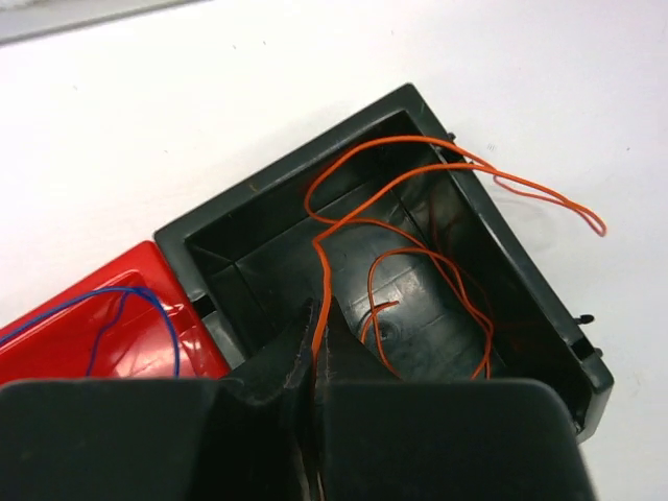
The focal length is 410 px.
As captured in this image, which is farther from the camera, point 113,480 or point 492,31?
point 492,31

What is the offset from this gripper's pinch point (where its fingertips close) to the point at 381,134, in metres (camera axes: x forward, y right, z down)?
(0.021, 0.024, -0.068)

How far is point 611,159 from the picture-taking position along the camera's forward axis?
0.798 feet

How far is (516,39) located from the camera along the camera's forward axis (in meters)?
0.252

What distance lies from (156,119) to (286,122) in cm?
7.8

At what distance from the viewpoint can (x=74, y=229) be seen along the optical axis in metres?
0.235

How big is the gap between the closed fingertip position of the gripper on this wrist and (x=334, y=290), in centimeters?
7.9

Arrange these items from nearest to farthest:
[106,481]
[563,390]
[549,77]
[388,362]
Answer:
[106,481]
[563,390]
[388,362]
[549,77]

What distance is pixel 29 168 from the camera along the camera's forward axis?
23.9 centimetres

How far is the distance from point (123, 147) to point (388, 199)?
0.158m

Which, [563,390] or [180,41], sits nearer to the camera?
[563,390]

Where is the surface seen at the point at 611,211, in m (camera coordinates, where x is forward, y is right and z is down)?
(0.239, 0.161, -0.025)

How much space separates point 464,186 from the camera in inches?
6.39

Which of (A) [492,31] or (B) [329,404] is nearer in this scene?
(B) [329,404]

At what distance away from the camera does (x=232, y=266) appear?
227mm

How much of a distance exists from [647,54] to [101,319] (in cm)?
33.8

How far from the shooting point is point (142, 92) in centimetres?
24.5

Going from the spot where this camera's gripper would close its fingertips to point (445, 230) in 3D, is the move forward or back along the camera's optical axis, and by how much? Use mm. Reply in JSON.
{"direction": "forward", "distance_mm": 50}

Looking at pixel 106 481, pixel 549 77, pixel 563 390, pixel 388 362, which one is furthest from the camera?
pixel 549 77

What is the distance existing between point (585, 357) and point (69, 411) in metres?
0.170

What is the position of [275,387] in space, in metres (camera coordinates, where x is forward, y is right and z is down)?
(0.071, -0.010, 0.023)

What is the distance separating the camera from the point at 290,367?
0.084 metres

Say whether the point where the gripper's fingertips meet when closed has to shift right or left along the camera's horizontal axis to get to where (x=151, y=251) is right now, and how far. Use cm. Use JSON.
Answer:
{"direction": "left", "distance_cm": 6.5}

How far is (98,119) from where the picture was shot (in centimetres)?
24.3

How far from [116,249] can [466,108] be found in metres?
0.220

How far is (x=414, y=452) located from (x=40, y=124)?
294 millimetres

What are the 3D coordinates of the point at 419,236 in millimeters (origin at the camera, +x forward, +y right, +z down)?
(232, 47, -10)
